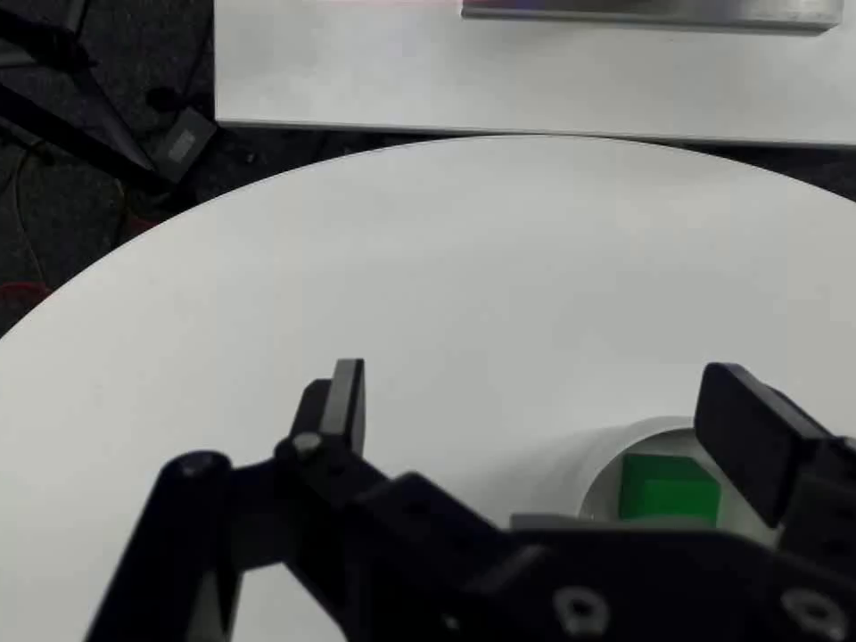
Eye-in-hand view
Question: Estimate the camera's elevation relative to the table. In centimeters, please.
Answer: 45.4 centimeters

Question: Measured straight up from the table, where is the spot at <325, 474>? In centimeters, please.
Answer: 35.1 centimeters

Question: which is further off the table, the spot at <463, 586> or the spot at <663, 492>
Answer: the spot at <463, 586>

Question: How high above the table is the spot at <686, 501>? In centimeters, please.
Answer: 6.1 centimeters

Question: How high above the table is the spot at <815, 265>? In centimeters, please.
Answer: 0.0 centimeters

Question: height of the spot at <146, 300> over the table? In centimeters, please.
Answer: 0.0 centimeters

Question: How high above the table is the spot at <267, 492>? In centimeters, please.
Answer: 34.7 centimeters

